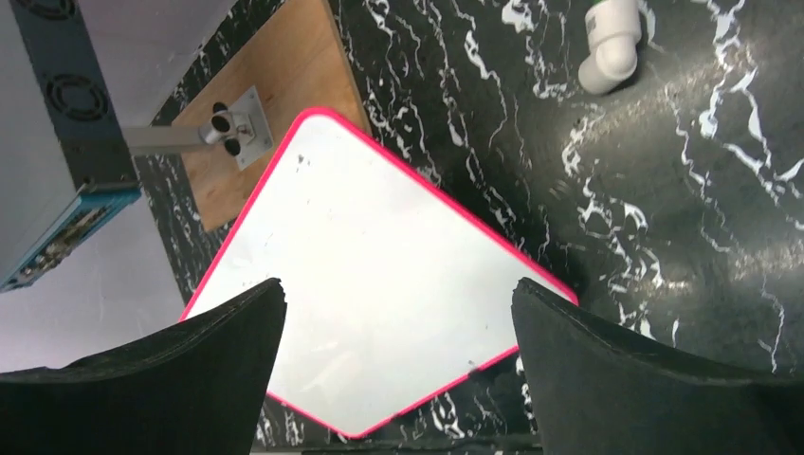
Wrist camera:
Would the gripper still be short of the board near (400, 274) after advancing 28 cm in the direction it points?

no

